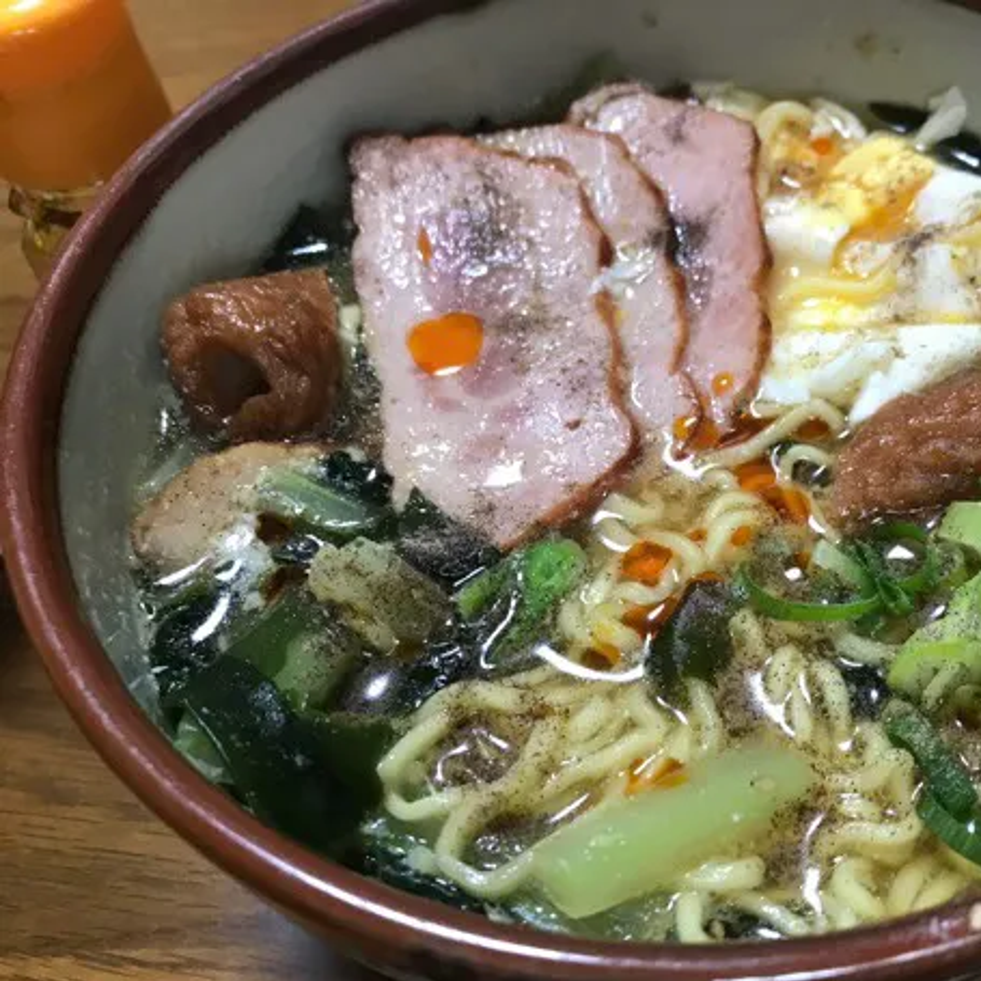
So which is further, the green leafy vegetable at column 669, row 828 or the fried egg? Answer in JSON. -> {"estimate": "fried egg"}
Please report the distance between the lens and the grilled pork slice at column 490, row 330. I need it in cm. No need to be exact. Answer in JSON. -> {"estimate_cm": 33}
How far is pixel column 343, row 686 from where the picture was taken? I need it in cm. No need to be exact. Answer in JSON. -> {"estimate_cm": 29}
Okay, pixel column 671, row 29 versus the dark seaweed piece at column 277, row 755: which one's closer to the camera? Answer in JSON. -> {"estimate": "dark seaweed piece at column 277, row 755"}
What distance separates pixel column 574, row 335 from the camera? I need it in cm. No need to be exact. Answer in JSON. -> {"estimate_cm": 33}
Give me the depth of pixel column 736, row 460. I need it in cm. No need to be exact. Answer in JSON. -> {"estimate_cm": 32}
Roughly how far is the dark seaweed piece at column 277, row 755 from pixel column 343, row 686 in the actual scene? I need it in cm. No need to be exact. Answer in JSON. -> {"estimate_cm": 2}
